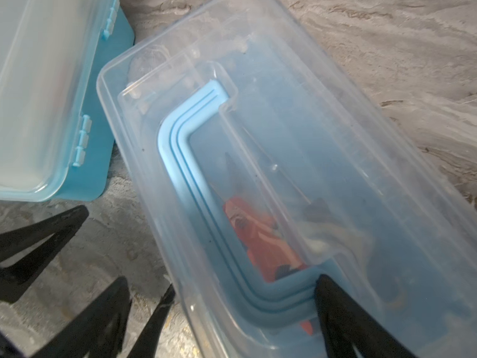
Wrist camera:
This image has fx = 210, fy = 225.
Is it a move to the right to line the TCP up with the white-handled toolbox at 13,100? No
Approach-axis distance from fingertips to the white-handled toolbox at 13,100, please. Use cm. 11.6cm
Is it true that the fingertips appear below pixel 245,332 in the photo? No
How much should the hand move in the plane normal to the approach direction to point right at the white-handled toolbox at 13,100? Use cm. Left: 17.6cm, up: 6.0cm
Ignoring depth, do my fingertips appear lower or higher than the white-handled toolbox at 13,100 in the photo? Lower
